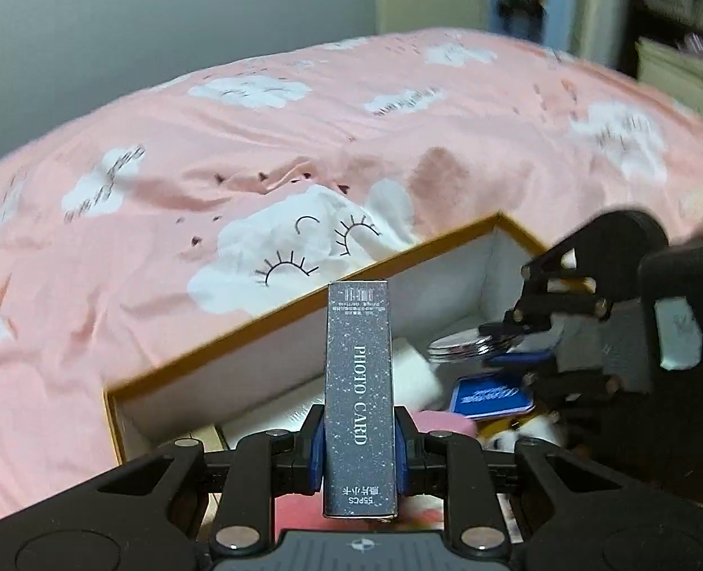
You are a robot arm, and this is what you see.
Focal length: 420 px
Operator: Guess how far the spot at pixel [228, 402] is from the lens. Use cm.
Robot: 26.0 cm
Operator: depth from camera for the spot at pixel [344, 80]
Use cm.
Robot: 82.3 cm
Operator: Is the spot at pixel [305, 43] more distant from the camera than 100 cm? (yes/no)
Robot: Yes
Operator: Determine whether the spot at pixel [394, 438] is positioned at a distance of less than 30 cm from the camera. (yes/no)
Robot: Yes
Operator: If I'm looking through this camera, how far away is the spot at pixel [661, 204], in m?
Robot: 0.381 m
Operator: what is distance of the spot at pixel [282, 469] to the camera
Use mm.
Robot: 96 mm
